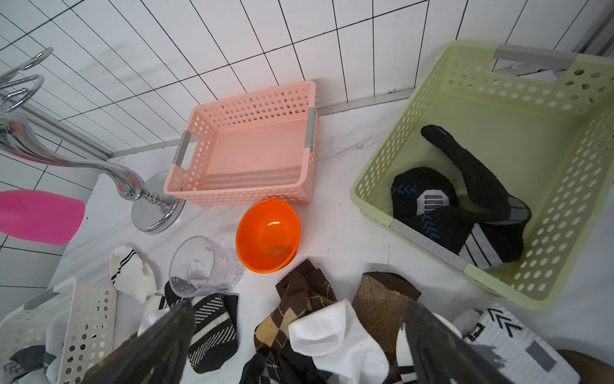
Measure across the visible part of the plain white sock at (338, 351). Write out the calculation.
True size ≈ 7.4 cm
Opposite edges: (316, 367), (366, 332)
Apparent size = √((366 − 316)² + (367 − 332)²) = 61 px
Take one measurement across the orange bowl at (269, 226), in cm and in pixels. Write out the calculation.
True size ≈ 10.4 cm
Opposite edges: (237, 229), (298, 242)
Apparent size = √((298 − 237)² + (242 − 229)²) = 62 px
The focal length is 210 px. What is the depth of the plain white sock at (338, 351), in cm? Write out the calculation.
Distance = focal length × true size / apparent size = 210 × 7.4 / 61 = 25.5 cm
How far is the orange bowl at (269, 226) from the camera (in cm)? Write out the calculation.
Distance = focal length × true size / apparent size = 210 × 10.4 / 62 = 35.2 cm
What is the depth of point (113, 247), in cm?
53.2
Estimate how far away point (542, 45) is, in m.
0.353
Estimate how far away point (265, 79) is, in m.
0.451
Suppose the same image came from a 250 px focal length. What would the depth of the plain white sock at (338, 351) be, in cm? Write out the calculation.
Distance = focal length × true size / apparent size = 250 × 7.4 / 61 = 30.3 cm
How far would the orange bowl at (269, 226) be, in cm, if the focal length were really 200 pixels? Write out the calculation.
Distance = focal length × true size / apparent size = 200 × 10.4 / 62 = 33.5 cm
